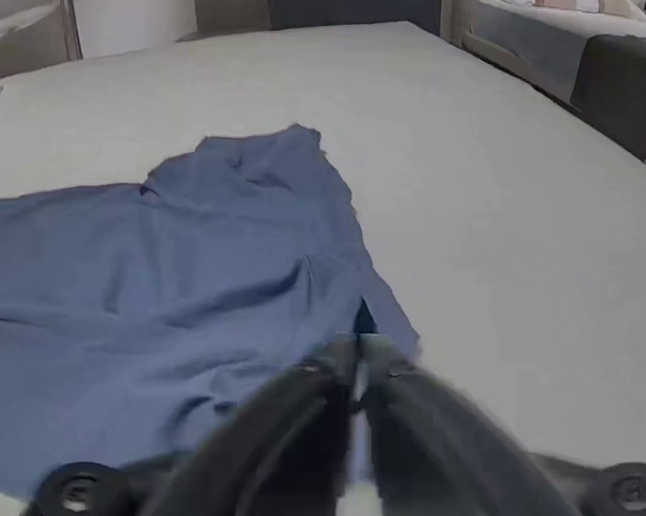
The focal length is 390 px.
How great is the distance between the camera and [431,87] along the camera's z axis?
2.015 ft

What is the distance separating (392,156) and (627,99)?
1.364 metres

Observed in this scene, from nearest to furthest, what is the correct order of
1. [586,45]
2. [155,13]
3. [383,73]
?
[383,73] → [586,45] → [155,13]

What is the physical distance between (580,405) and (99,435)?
0.892ft

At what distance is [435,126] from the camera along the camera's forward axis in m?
0.488

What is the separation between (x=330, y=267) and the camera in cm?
28.9

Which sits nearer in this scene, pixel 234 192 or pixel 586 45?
pixel 234 192

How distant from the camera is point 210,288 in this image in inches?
10.90

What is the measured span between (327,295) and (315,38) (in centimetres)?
96.3

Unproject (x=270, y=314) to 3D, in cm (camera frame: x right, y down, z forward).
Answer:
(-3.5, 3.9, 26.1)

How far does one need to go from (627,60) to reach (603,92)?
18.8 centimetres

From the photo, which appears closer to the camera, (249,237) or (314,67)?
(249,237)

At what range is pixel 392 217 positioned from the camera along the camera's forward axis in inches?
13.66

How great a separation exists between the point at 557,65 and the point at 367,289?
188.5cm

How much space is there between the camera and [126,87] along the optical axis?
2.403ft

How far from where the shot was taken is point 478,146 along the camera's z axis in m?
0.440

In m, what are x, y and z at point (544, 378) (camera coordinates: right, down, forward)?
(0.135, 0.083, 0.215)

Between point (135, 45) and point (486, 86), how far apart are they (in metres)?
2.640

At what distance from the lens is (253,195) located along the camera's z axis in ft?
1.194

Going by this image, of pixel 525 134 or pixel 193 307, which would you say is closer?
pixel 193 307

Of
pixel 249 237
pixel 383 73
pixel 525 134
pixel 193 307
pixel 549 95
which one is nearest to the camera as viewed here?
pixel 193 307

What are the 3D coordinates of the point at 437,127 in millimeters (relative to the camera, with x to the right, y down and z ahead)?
(155, -173, 483)

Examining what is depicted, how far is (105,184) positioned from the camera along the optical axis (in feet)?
1.363
